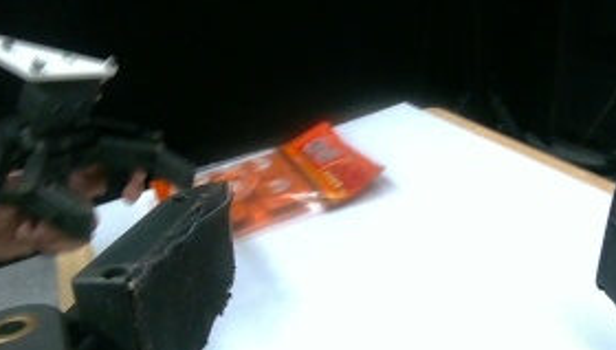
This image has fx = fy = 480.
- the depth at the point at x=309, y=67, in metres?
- 1.43 m.
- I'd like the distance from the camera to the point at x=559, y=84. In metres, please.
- 1.53 m.
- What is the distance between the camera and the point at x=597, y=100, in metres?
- 1.46 m.
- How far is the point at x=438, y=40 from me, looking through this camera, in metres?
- 1.61 m.
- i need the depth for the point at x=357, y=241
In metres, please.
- 0.49 m.
